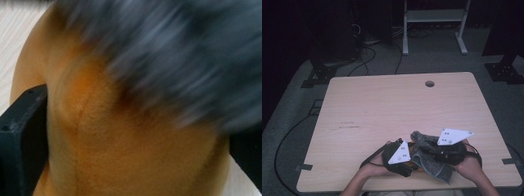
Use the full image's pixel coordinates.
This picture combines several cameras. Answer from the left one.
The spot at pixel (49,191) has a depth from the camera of 3 inches.
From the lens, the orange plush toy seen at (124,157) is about 3 inches away.
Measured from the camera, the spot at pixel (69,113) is 3 inches away.
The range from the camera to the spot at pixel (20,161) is 3 inches.
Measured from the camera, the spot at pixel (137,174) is 3 inches away.
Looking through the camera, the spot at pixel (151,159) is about 3 inches away.
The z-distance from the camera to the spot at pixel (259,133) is 3 inches.
